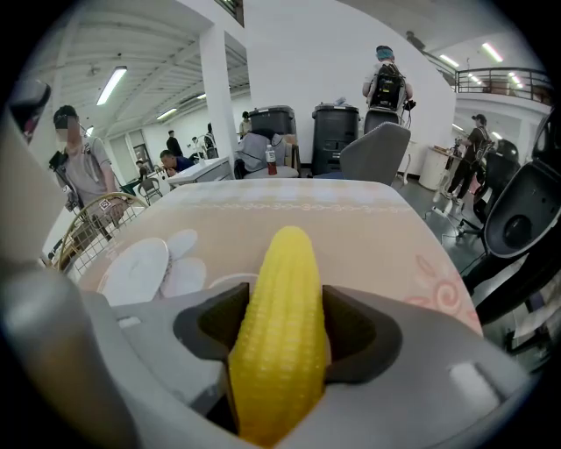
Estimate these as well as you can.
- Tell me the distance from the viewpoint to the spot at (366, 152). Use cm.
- approximately 48.3cm
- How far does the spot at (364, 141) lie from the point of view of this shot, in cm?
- approximately 44.5cm
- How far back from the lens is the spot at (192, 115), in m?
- approximately 3.381m
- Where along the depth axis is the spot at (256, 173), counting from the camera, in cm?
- approximately 104.9cm
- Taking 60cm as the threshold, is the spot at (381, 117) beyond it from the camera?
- yes
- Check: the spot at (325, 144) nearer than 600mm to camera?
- no
